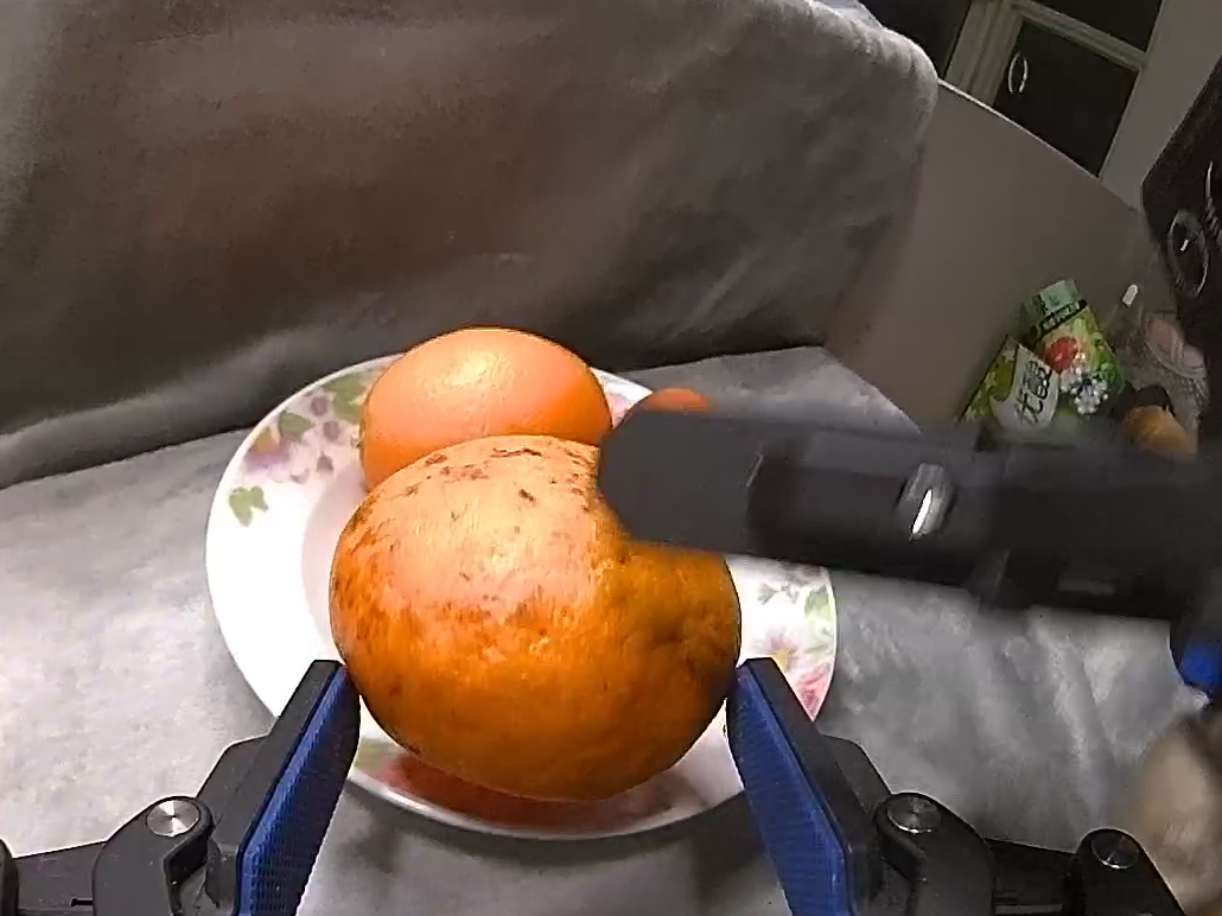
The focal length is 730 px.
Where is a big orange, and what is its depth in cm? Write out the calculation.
Location: (482, 382)
Edges: (361, 418), (592, 374)
Size in the image = sqrt((592 - 361)^2 + (418 - 374)^2) = 235 px
Physical size ≈ 6.7 cm
Depth = focal length * physical size / size in the image = 730 * 6.7 / 235 = 20.8 cm
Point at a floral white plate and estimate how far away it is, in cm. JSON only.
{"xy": [291, 489], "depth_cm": 20.1}
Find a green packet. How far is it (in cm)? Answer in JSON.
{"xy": [1062, 328], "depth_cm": 55.8}
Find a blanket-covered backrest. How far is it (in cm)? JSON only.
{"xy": [0, 161], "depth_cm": 14.2}
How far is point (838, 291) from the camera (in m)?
0.39
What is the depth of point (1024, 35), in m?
1.29
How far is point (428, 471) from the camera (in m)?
0.12
